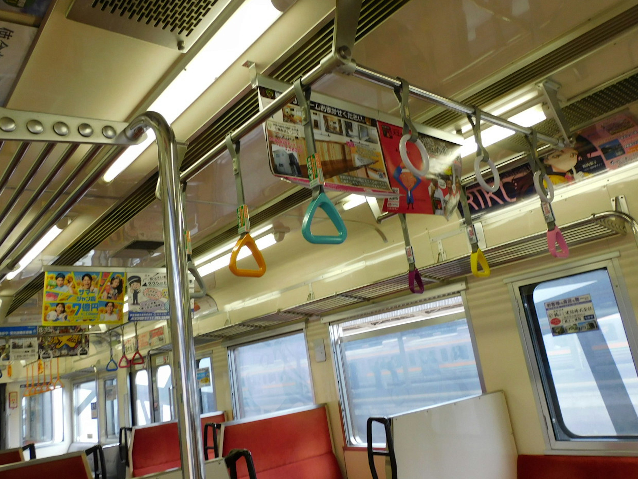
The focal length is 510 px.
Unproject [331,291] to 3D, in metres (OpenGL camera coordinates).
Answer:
(0.16, -0.65, -6.36)

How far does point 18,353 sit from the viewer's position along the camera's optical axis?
7.94 meters

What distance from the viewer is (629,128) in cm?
381

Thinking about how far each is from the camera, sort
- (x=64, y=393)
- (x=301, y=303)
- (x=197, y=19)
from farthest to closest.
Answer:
(x=64, y=393), (x=301, y=303), (x=197, y=19)

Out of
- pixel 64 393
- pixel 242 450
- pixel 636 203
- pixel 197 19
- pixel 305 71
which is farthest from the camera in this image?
pixel 64 393

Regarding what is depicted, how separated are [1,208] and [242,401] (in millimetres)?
5042

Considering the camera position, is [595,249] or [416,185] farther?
[595,249]

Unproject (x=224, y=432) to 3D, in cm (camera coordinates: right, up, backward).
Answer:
(-92, -186, -493)

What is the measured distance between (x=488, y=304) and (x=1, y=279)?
4.00 m

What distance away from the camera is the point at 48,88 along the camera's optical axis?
2.59 metres

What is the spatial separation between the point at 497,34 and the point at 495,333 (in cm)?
302

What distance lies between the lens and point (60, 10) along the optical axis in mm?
2091

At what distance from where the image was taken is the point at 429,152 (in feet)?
9.28

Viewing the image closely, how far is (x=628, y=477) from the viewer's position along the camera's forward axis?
3812 millimetres

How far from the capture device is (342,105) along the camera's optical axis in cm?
253

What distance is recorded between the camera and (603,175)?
3974 millimetres

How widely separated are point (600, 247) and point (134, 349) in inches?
347

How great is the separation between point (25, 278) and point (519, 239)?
5.67m

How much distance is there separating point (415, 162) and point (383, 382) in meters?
4.05

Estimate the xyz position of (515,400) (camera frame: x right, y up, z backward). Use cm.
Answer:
(174, -143, -461)

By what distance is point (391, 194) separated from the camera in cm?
258

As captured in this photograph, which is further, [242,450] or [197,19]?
[242,450]

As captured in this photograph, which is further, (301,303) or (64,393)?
(64,393)
